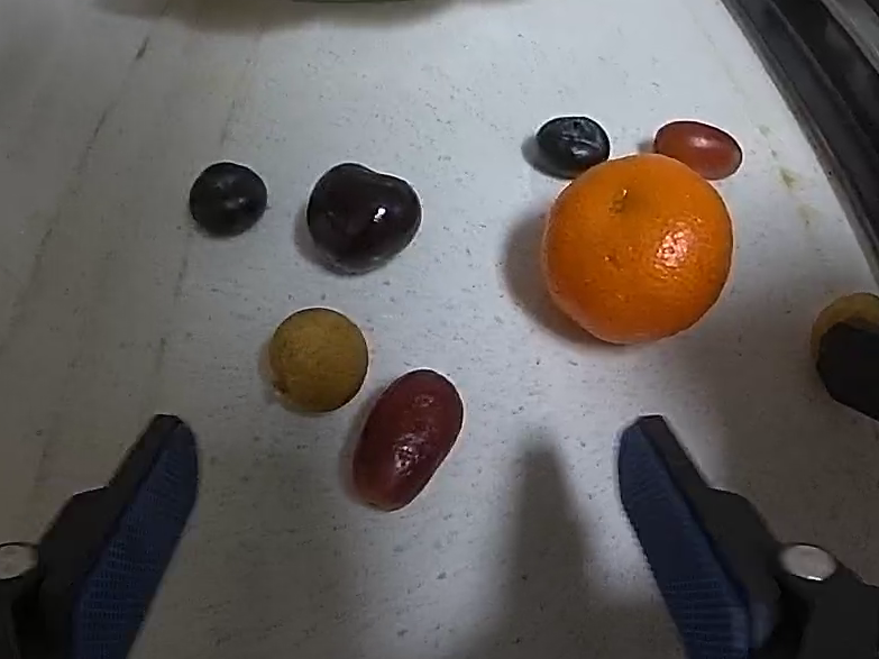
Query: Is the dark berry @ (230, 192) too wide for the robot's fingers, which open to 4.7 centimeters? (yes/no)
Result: no
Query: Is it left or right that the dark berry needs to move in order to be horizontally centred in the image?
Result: right
